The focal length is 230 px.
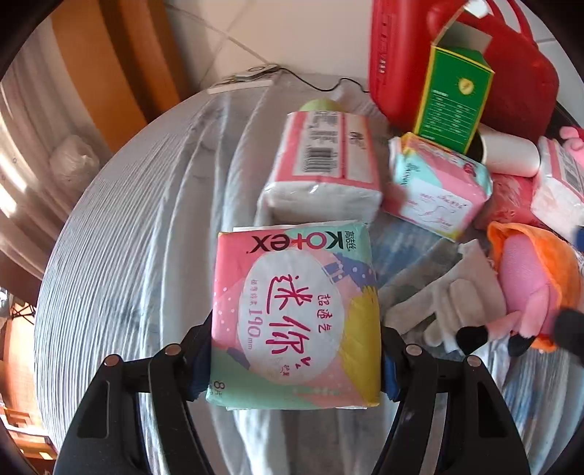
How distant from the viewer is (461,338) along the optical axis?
111 millimetres

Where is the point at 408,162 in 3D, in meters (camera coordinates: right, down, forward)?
(0.085, -0.060, 0.138)

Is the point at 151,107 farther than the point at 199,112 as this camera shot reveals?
Yes

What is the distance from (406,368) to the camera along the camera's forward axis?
65 millimetres

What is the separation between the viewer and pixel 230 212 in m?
0.199

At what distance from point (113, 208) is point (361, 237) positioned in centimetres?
31.8

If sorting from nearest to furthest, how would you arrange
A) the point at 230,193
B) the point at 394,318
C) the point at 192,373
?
the point at 192,373 → the point at 394,318 → the point at 230,193

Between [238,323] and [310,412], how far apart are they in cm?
9.5

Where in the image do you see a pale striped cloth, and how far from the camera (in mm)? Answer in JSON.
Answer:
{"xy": [139, 262], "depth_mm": 191}

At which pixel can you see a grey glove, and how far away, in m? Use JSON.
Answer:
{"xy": [434, 303], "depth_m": 0.136}

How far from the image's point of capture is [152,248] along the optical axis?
0.194m

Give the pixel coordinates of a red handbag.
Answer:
(518, 65)

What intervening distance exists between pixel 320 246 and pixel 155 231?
0.623 ft

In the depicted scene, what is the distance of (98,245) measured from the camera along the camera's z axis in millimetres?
211

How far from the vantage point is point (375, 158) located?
16.6 centimetres

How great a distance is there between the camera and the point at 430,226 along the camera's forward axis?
16.7 cm

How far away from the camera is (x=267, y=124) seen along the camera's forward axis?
0.277m

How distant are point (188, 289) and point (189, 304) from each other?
0.044 feet

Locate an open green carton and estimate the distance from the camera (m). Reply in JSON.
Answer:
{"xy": [453, 98], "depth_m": 0.106}

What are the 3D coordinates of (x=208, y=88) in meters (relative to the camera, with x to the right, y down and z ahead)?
(-0.186, -0.359, 0.393)

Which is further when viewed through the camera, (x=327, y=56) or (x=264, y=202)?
(x=327, y=56)
